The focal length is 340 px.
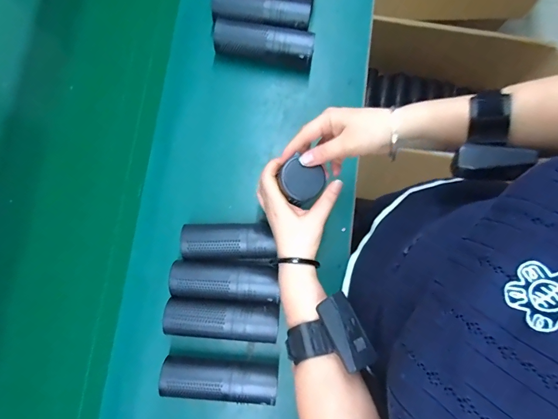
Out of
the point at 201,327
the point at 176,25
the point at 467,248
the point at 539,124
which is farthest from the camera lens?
the point at 176,25

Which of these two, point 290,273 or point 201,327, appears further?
point 201,327

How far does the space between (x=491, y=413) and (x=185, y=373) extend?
1.358 feet

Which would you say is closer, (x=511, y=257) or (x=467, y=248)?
(x=511, y=257)

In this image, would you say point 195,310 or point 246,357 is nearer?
point 195,310

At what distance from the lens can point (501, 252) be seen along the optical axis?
19.6 centimetres

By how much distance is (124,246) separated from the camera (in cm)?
62.0

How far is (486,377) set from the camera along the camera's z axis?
0.167 metres

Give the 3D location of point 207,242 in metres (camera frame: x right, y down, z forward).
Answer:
(-0.105, 0.049, 0.507)

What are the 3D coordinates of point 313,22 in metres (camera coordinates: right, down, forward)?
(0.060, -0.328, 0.604)

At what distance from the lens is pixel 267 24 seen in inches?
22.51

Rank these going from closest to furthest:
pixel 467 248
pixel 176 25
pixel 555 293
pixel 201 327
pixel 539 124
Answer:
pixel 555 293
pixel 467 248
pixel 539 124
pixel 201 327
pixel 176 25

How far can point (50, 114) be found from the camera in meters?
0.659

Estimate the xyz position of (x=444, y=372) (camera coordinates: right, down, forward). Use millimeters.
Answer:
(87, 86, 181)

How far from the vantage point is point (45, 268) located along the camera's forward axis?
64.5 centimetres

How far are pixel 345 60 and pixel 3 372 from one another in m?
0.801

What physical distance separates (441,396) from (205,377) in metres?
0.379

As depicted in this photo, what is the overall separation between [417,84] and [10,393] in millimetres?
1427

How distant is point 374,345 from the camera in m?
0.327

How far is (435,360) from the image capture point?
0.619 ft

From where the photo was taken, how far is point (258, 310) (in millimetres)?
498

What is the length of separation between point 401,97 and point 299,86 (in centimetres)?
80.5

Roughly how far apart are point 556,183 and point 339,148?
0.217 metres
